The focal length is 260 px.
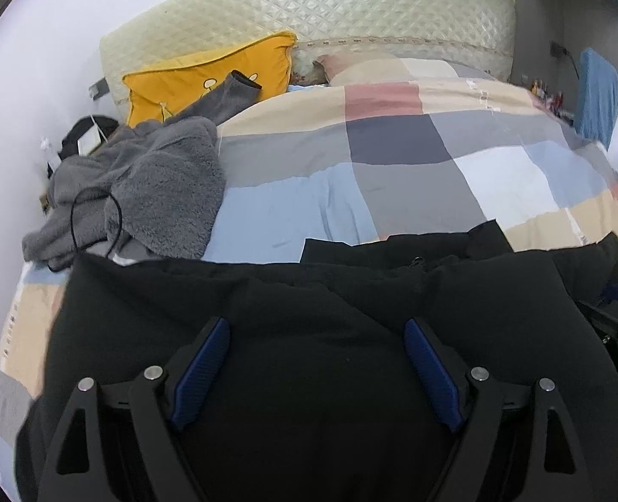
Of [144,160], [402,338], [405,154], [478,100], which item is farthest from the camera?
[478,100]

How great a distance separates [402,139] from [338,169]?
150mm

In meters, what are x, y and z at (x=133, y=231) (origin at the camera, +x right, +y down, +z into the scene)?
(-0.234, -0.026, 0.294)

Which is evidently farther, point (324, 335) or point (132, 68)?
point (132, 68)

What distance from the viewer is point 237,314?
12.5 cm

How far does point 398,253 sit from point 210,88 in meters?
0.770

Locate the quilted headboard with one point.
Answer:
(319,7)

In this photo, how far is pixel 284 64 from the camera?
639 millimetres

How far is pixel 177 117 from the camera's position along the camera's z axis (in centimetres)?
57.9

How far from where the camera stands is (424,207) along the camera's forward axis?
31.8 cm

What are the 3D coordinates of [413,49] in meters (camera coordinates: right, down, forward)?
(0.370, -0.724, 0.681)

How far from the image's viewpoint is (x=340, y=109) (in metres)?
0.476

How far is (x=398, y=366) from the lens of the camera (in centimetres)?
10.0

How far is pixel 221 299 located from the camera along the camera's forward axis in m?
0.134

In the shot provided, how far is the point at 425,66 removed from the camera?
573 mm

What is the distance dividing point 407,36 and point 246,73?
58.0 cm

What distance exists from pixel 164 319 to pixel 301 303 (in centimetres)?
8.0

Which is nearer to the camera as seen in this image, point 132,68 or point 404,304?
point 404,304
